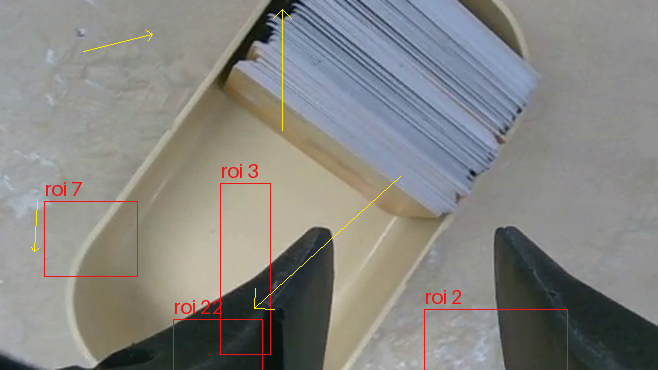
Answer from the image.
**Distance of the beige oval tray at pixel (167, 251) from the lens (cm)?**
about 24.8 cm

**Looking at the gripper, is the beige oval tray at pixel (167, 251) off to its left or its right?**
left

